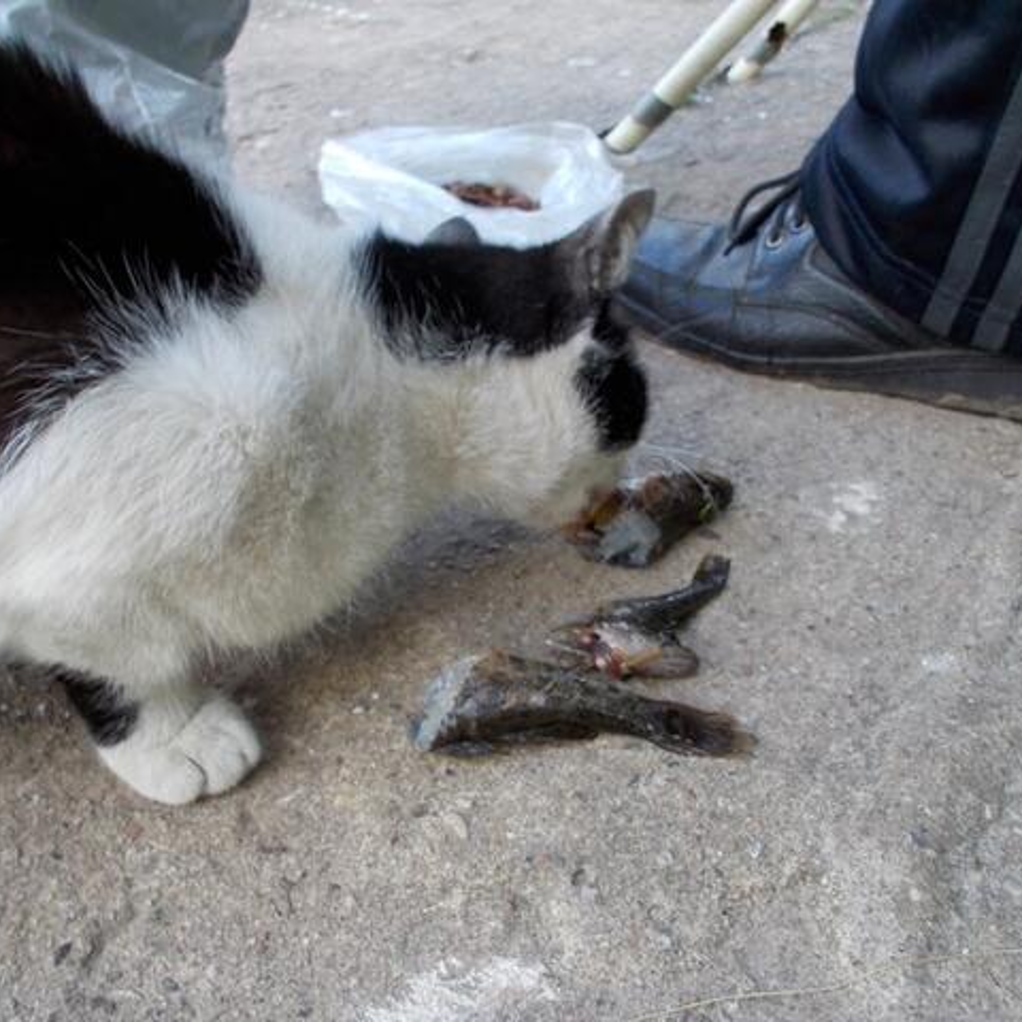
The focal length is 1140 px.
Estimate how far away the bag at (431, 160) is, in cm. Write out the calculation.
Edges: (320, 192), (625, 179)
Physical span ≈ 18.8 cm
Apparent span = √((625 - 320)² + (192 - 179)²) = 305 px
Depth = focal length × physical span / apparent span = 1140 × 18.8 / 305 = 70.3 cm
